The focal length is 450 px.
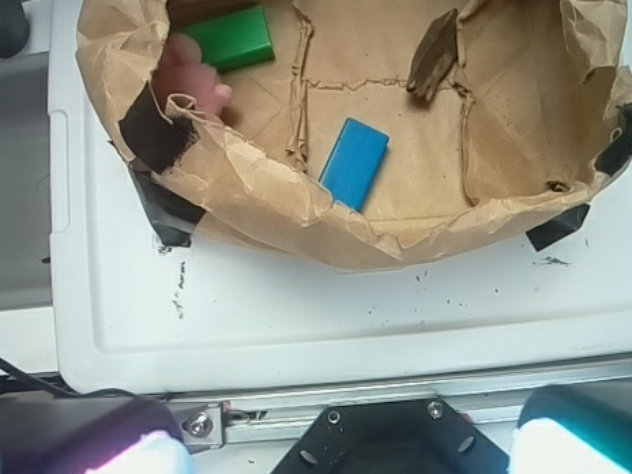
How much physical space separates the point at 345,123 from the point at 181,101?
0.131m

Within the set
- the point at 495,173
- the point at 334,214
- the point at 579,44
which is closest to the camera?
the point at 334,214

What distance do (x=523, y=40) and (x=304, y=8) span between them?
0.474 ft

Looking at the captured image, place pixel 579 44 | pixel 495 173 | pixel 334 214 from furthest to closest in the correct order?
pixel 495 173
pixel 579 44
pixel 334 214

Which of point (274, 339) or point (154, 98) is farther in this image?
point (274, 339)

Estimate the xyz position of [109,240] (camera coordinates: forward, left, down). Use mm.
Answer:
(292, 133, 2)

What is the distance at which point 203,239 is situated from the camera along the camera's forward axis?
28.7cm

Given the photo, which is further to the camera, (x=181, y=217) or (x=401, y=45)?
(x=401, y=45)

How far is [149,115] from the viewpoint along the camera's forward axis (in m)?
0.170

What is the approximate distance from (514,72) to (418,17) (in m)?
0.072

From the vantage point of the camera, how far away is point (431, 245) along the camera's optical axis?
16.0cm

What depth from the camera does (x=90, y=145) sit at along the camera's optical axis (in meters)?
0.300

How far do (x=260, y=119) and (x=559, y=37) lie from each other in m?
0.195

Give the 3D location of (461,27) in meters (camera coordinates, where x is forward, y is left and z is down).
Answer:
(0.285, -0.092, -0.133)

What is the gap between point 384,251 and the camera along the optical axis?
6.06 inches

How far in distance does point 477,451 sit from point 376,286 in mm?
111

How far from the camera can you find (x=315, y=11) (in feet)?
0.990

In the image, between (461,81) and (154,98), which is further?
(461,81)

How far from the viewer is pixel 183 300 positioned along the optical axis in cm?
28.3

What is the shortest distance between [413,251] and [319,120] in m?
0.160

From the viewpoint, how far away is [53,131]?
0.996 ft

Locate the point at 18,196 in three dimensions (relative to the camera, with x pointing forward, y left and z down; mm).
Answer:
(362, 241, -33)

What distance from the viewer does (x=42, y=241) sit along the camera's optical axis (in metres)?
0.357
